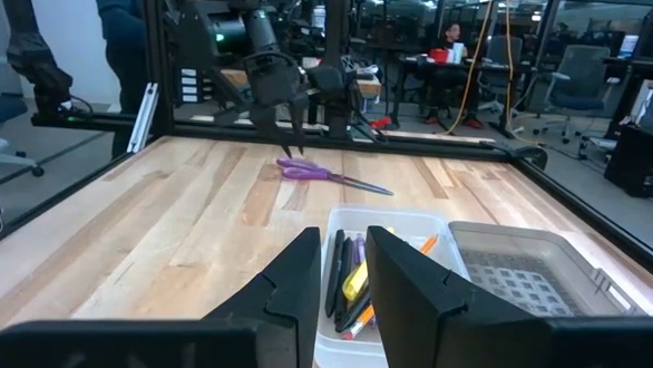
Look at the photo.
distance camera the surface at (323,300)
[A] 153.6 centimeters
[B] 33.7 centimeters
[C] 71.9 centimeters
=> B
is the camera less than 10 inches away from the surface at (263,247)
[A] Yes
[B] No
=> B
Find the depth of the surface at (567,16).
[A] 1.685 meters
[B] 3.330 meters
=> B
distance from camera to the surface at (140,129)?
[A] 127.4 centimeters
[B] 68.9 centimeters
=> B
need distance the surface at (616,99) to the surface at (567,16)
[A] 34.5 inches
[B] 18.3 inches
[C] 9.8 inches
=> A
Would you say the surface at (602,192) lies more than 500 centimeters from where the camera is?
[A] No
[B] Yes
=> A
